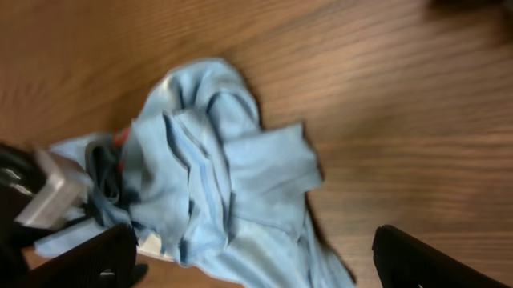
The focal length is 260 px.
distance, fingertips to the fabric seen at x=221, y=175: 14 cm
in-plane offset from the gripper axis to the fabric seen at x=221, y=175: left by 3 cm, then down by 5 cm
